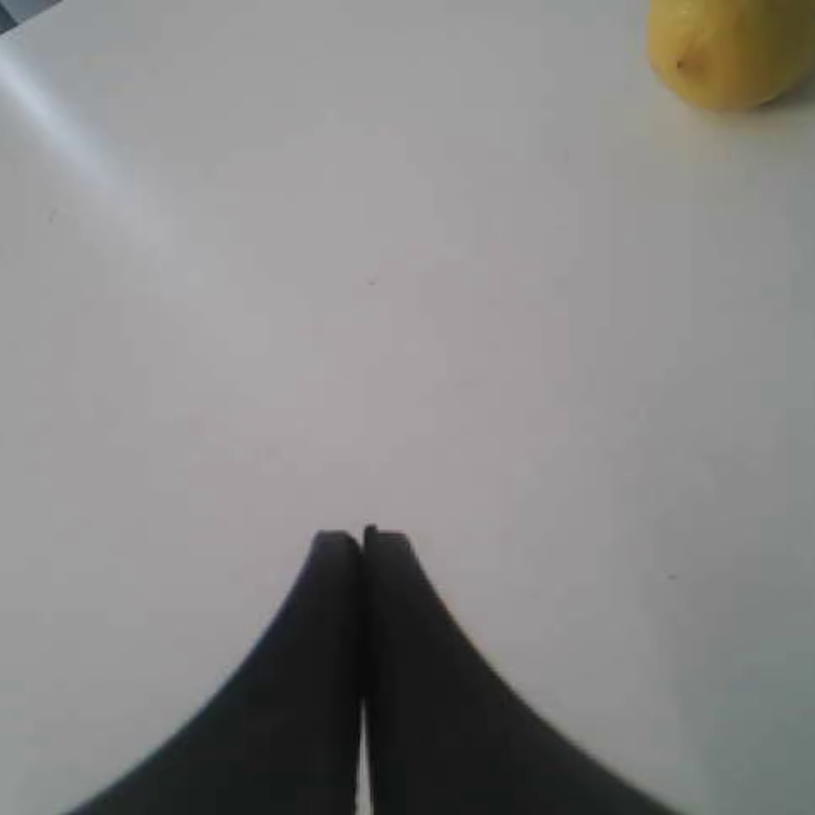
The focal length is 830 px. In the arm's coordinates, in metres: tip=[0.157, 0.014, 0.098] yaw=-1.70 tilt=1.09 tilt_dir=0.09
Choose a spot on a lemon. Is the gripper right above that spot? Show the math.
Lemon: at (742, 48)
Spot straight below the gripper: (531, 772)
Error right in the picture ≈ 0.099 m
Error up in the picture ≈ 0.189 m
Picture right, in the arm's axes = (cos(yaw), sin(yaw)) = (cos(-1.70), sin(-1.70)) = (-0.129, -0.992)
Picture up, in the arm's axes = (-sin(yaw), cos(yaw)) = (0.992, -0.129)
Move = error right · picture right + error up · picture up = 0.099 · (-0.129, -0.992) + 0.189 · (0.992, -0.129) = (0.175, -0.123) m
Target = tip + move = (0.157, 0.014) + (0.175, -0.123) = (0.332, -0.109) m
Length of the move = √(0.175² + (-0.123)²) = 0.214 m
Lined up (within 0.02 m)? 0.214 ≥ 0.02, so no
